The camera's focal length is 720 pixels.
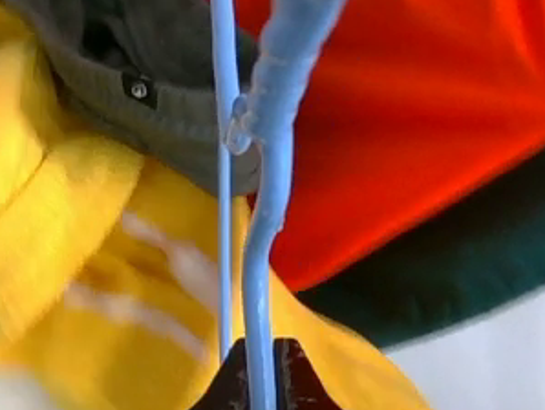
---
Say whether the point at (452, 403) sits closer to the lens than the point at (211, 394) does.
No
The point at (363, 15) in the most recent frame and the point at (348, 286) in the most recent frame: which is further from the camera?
The point at (348, 286) in the most recent frame
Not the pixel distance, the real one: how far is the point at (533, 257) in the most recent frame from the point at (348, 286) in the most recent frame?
Roughly 14.1 centimeters
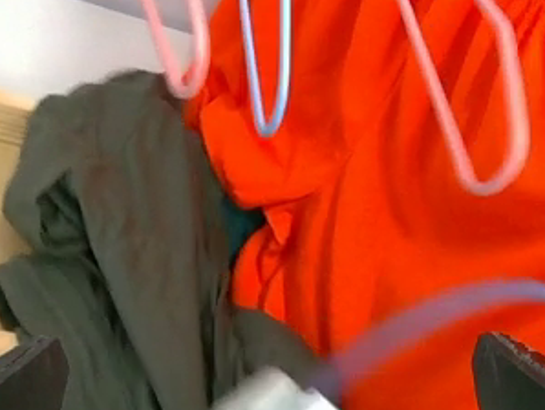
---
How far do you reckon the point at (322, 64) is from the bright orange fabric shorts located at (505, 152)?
Roughly 22.7 centimeters
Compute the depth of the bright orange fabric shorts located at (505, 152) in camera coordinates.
Roughly 34.5 centimeters
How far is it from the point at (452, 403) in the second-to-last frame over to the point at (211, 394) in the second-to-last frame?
Roughly 62.9 centimeters
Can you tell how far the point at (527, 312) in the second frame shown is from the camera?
Roughly 33.8 centimeters
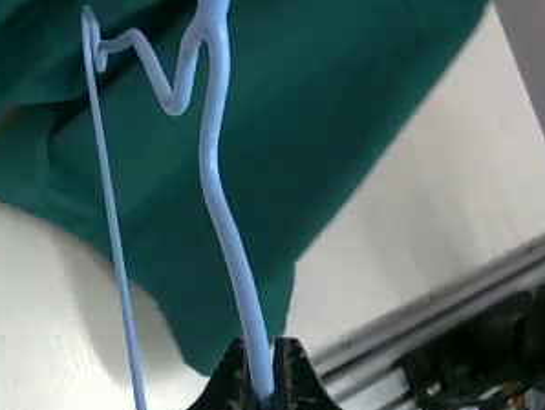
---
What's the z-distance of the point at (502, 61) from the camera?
Roughly 85.3 centimeters
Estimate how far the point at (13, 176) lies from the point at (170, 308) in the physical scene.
Roughly 13.4 centimeters
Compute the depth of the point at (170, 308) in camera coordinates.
Roughly 49.0 centimeters
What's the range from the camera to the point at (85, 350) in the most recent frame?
Roughly 49.3 centimeters
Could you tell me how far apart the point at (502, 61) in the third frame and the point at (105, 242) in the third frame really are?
Roughly 55.9 centimeters
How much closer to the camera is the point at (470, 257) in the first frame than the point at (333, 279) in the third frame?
22.7 centimeters
